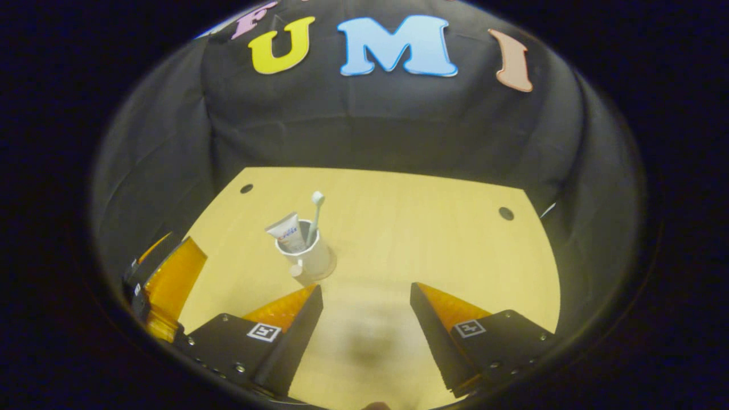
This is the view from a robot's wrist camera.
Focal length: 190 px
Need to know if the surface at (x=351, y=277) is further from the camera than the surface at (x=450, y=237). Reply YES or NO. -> NO
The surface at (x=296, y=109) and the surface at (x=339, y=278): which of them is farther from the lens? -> surface at (x=296, y=109)
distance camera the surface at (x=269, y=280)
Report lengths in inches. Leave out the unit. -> 12.6
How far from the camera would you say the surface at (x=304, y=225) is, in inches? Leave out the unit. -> 11.8
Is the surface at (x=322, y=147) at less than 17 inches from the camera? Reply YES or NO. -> NO
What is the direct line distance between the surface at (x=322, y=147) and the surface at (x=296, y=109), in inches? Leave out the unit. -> 8.6
